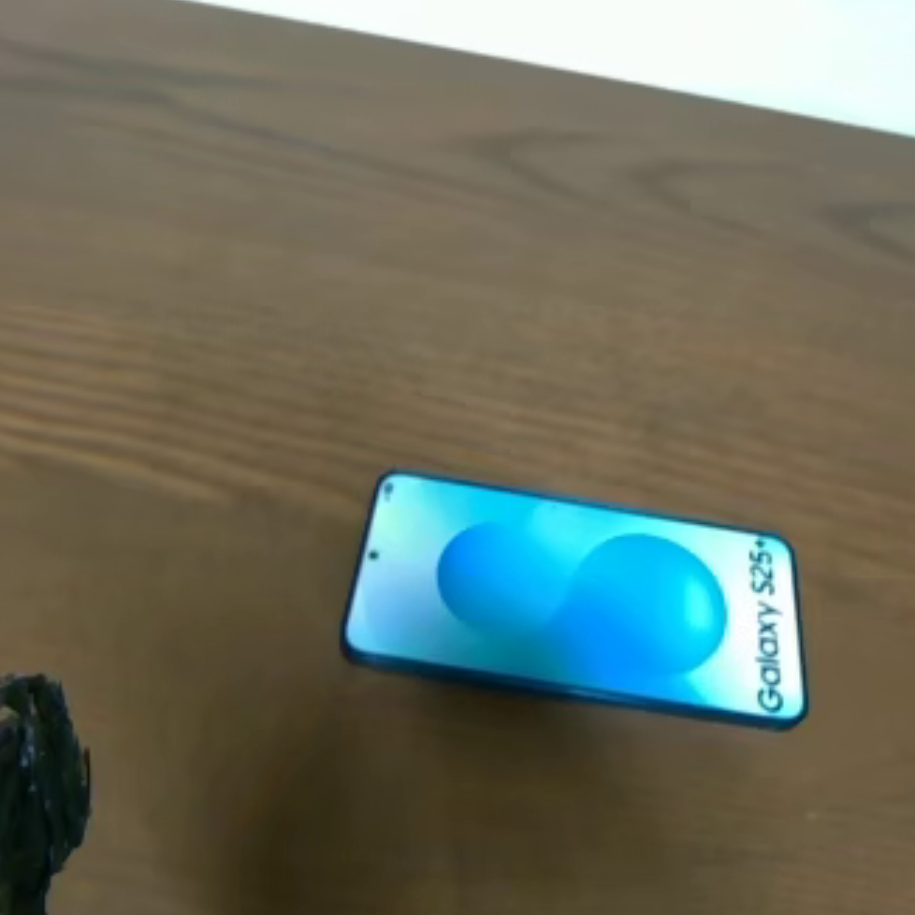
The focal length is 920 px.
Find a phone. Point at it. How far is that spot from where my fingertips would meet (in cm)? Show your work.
Where the fingertips would meet: pixel (508, 777), depth ≈ 9.5 cm
Phone: pixel (526, 590), depth ≈ 31.5 cm
Forward = object depth - fingertip depth = 31.5 - 9.5 = 22.0 cm
Right of the fingertips ≈ 0.4 cm
Down from the fingertips ≈ 1.3 cm
Distance = √(forward² + right² + down²) = √(22.0² + 0.4² + 1.3²) = 22.0 cm
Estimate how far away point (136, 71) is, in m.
0.486
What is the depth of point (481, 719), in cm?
29.1
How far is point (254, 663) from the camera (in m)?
0.292
